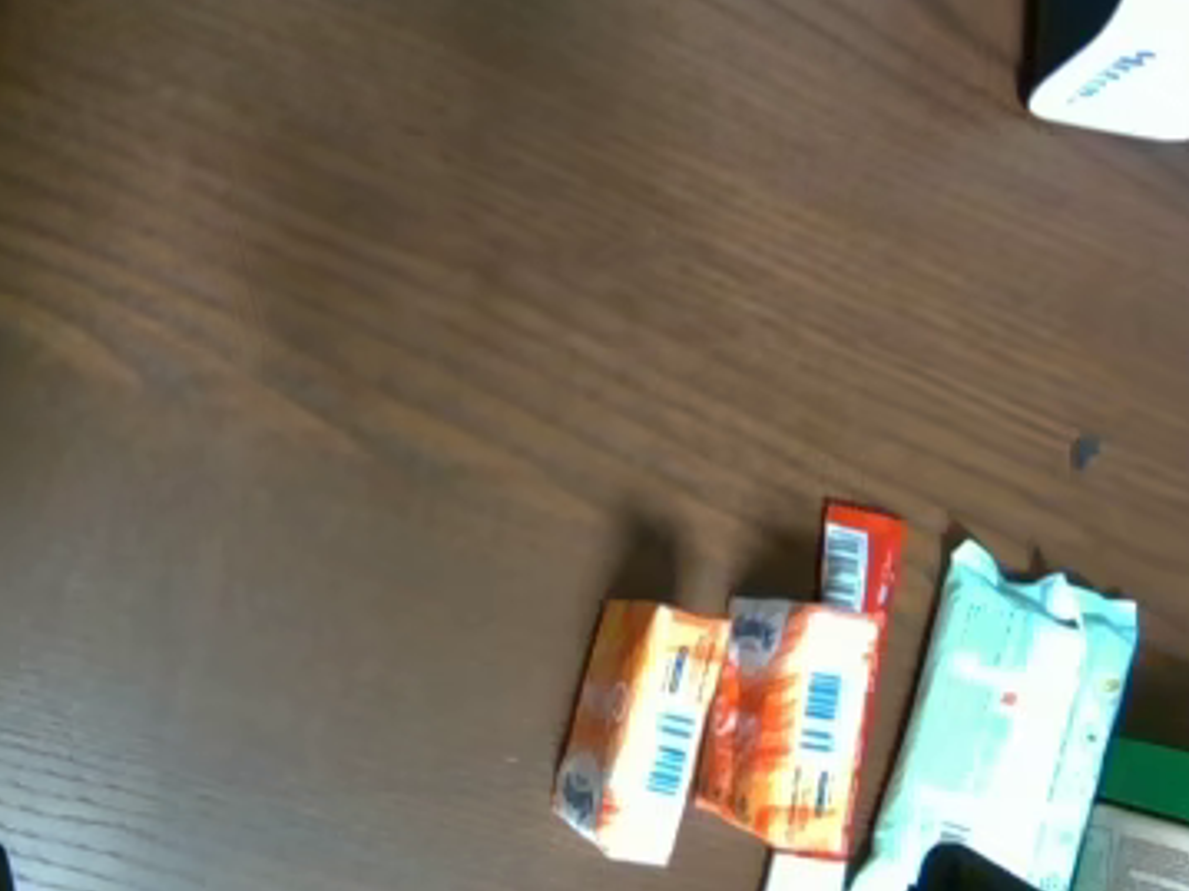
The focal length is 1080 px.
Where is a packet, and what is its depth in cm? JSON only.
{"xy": [647, 697], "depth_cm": 31.3}
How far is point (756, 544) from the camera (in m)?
0.379
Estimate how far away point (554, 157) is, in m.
0.366
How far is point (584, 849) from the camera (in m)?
0.362
